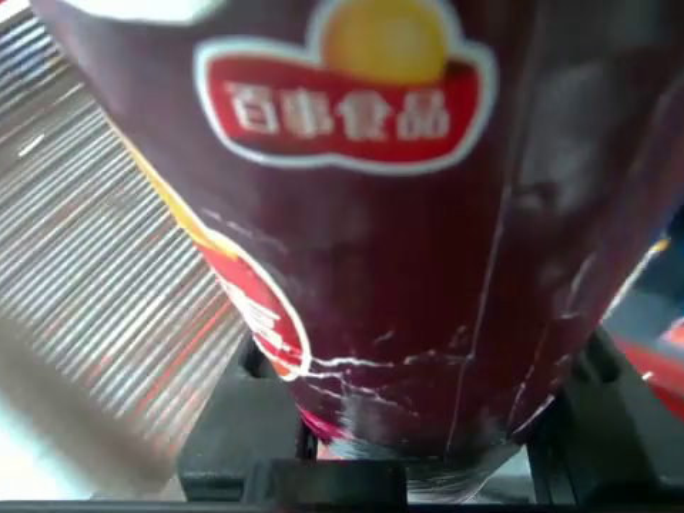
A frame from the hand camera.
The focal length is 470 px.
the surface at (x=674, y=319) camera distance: 590mm
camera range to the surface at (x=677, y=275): 576mm
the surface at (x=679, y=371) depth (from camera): 618mm
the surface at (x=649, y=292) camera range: 597mm
